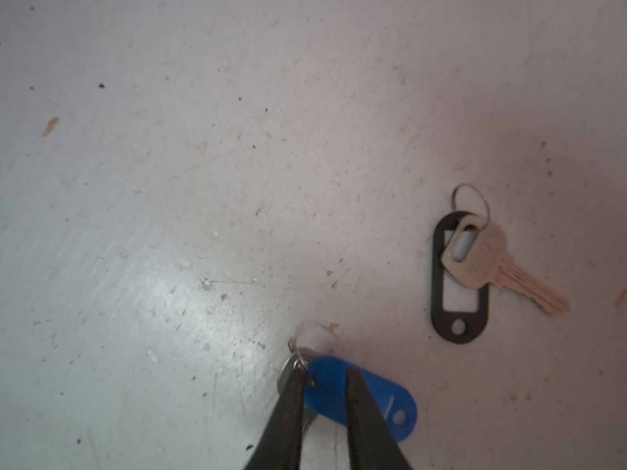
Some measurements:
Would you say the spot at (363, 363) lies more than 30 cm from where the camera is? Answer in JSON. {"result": false}
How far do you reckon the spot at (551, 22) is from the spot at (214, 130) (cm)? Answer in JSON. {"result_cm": 14.5}
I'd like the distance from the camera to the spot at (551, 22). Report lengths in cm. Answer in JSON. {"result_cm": 10.5}
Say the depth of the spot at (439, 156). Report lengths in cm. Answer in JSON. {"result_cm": 10.7}
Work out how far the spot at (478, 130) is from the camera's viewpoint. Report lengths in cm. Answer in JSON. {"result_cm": 10.6}
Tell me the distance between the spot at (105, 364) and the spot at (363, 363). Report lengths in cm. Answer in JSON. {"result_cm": 11.0}
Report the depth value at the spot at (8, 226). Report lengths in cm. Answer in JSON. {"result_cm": 12.0}
